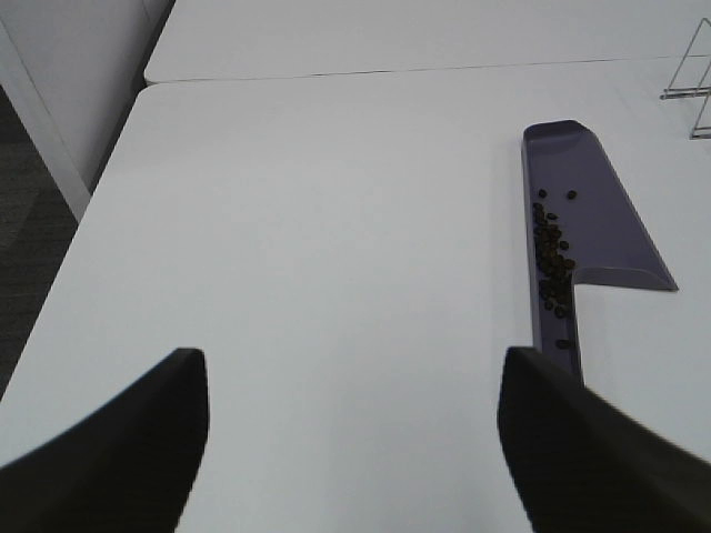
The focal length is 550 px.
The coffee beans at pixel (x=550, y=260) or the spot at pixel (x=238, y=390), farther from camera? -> The coffee beans at pixel (x=550, y=260).
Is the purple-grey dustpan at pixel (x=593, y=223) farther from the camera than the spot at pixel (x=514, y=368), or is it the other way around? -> The purple-grey dustpan at pixel (x=593, y=223).
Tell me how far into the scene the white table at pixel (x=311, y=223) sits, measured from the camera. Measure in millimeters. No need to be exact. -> 510 mm.
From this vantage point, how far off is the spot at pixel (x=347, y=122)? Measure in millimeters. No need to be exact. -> 609 mm.
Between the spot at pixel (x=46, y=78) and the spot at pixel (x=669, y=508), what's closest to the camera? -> The spot at pixel (x=669, y=508).
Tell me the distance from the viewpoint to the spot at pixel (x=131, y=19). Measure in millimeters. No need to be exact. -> 759 mm.
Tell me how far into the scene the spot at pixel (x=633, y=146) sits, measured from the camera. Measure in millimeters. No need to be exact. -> 566 mm.
